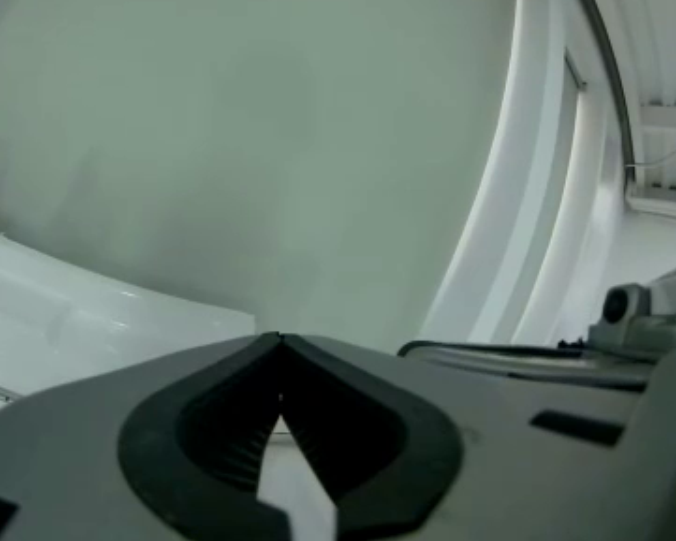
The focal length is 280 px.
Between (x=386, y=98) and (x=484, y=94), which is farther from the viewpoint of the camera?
(x=484, y=94)

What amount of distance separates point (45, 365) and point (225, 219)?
443 millimetres

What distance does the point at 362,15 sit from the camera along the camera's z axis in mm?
566

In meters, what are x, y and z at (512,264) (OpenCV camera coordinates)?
(0.663, 0.004, 1.053)

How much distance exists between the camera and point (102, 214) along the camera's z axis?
43.7cm

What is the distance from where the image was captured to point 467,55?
82.1 centimetres

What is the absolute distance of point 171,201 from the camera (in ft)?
1.658

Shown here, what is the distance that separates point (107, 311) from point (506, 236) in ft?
3.823

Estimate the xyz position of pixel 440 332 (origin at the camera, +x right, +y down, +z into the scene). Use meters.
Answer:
(0.395, 0.244, 1.125)

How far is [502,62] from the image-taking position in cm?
95.2

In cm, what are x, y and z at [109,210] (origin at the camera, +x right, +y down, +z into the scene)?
(-45.4, -9.9, 44.3)

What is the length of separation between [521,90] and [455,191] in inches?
22.43

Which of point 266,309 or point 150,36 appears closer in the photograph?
point 150,36

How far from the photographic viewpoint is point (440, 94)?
2.641 ft

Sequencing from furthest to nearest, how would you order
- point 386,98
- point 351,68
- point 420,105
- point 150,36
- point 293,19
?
point 420,105 → point 386,98 → point 351,68 → point 293,19 → point 150,36

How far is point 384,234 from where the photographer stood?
0.864m

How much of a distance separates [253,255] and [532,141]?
3.571 feet

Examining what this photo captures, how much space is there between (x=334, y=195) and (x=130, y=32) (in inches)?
24.01

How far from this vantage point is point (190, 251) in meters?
0.569

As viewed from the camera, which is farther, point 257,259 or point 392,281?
point 392,281

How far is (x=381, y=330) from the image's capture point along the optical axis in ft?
3.353

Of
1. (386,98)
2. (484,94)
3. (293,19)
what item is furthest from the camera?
(484,94)

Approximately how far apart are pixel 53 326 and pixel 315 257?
1.941ft
